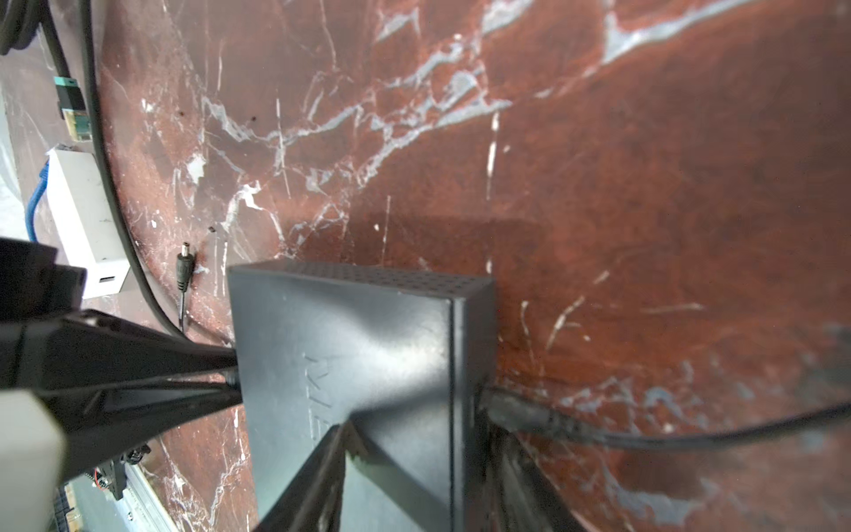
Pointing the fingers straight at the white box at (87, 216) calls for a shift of 0.26m left and 0.02m up.
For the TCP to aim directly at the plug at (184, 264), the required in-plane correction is 0.14m left and 0.01m up.
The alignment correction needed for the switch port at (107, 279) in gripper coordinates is 0.25m left and 0.03m down.
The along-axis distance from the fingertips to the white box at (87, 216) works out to 0.17m.
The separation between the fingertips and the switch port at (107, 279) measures 0.30m.
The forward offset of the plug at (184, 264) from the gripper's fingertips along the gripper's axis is 0.11m.
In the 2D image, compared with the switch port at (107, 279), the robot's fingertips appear lower.
